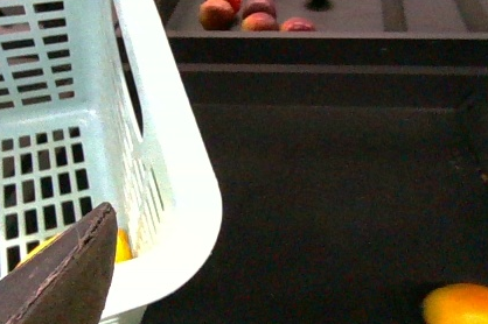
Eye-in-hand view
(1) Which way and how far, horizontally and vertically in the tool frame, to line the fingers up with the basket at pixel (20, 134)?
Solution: left by 22.3 centimetres; down by 14.1 centimetres
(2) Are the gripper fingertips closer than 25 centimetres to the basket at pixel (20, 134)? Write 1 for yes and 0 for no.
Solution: 0
